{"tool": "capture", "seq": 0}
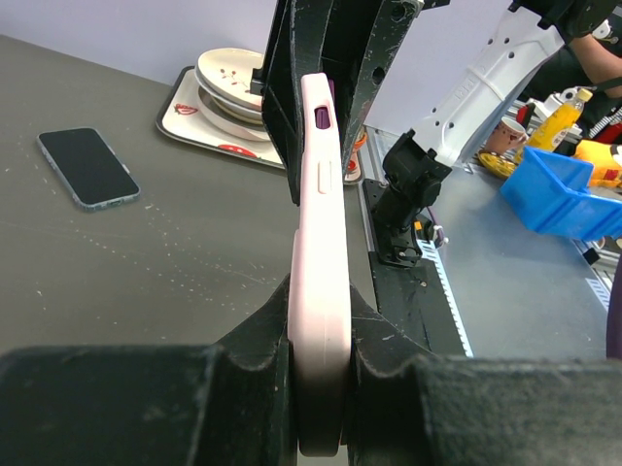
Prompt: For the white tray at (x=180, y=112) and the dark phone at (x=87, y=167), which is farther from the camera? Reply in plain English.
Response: I'd go with the white tray.

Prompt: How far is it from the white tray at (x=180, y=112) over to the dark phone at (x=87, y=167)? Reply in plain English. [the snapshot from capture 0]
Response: Just about 8.2 inches.

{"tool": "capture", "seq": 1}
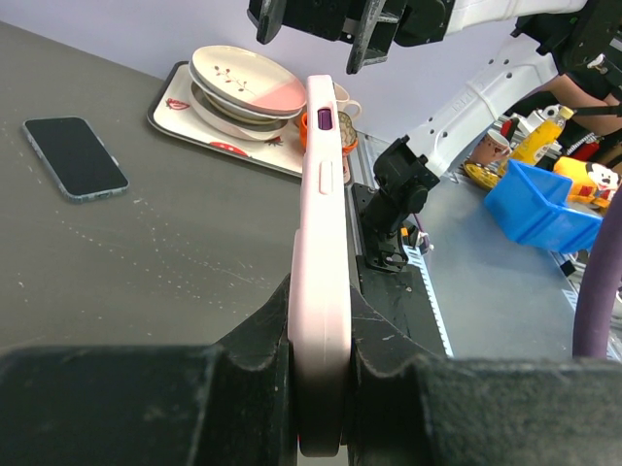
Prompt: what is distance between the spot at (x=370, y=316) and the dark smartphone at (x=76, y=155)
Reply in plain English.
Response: It comes to 19.9 inches.

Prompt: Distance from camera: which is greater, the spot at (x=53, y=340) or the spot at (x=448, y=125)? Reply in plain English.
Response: The spot at (x=448, y=125), by depth.

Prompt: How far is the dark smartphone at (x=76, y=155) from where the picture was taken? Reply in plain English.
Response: 18.7 inches or so.

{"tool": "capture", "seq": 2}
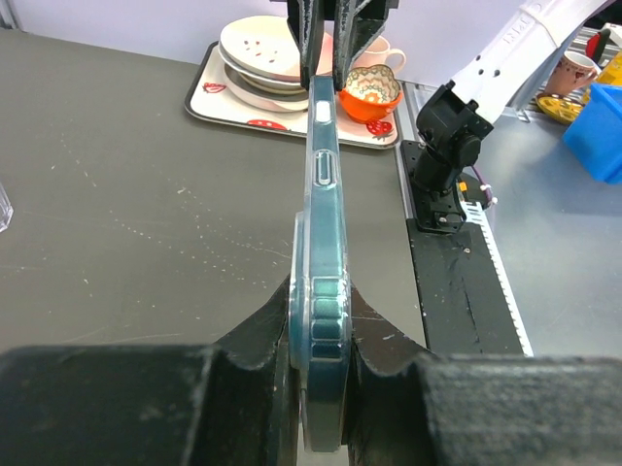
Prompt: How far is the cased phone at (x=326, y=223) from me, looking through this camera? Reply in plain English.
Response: Its depth is about 3.7 inches.

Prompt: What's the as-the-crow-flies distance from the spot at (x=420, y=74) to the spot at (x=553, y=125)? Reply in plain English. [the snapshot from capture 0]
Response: Best guess: 16.3 inches.

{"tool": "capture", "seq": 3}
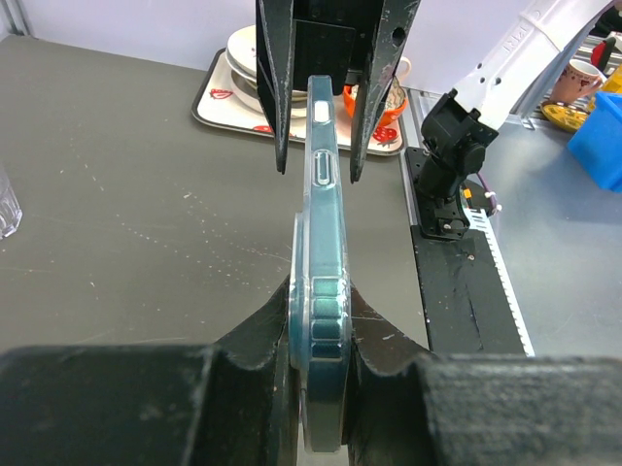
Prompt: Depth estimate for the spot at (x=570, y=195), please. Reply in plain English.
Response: Depth: 25.9 inches.

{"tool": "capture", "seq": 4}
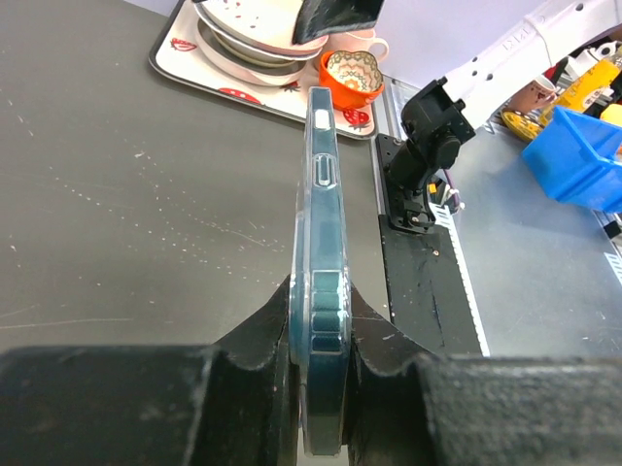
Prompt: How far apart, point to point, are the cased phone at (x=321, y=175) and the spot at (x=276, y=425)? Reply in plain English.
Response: Around 2.7 inches.

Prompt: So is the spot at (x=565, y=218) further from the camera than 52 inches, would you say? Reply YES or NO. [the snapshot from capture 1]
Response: NO

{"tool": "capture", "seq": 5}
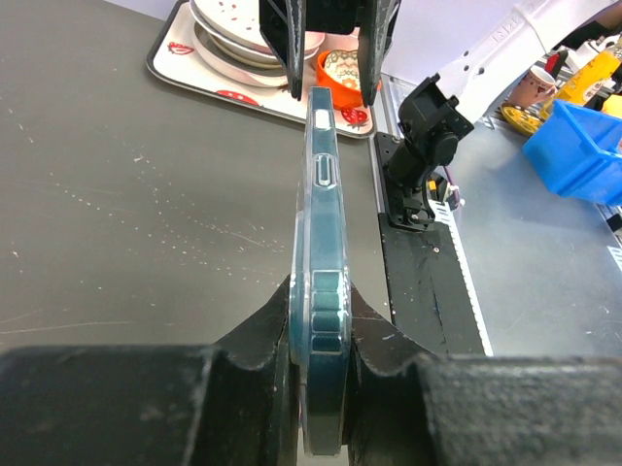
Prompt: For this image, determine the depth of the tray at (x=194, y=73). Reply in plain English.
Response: It's 22.0 inches away.

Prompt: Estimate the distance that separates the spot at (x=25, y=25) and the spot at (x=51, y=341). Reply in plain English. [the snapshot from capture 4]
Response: roughly 17.3 inches

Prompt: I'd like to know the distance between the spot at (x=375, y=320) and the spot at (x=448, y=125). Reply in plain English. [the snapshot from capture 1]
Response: The distance is about 18.4 inches.

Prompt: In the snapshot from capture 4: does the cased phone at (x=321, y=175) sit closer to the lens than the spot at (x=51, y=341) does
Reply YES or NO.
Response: YES

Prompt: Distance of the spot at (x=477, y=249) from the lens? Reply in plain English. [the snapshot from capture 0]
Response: The spot at (x=477, y=249) sits about 26.4 inches away.

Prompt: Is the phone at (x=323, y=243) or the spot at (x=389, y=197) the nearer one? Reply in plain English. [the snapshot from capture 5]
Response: The phone at (x=323, y=243), I think.

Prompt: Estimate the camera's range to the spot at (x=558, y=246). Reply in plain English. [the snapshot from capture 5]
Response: The camera is 24.8 inches from the spot at (x=558, y=246).

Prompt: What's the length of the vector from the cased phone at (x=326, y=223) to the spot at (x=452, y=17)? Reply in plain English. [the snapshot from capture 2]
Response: About 30.7 inches.

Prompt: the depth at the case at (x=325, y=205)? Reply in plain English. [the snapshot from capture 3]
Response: Looks like 3.9 inches.

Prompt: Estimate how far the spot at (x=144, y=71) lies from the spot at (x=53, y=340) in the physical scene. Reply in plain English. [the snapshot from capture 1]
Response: Looks like 23.4 inches.

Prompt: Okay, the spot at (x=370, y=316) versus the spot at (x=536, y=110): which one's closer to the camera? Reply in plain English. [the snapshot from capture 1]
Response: The spot at (x=370, y=316) is in front.

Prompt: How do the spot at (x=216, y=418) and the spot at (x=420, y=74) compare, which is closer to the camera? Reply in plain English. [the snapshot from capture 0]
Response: The spot at (x=216, y=418) is the nearer one.

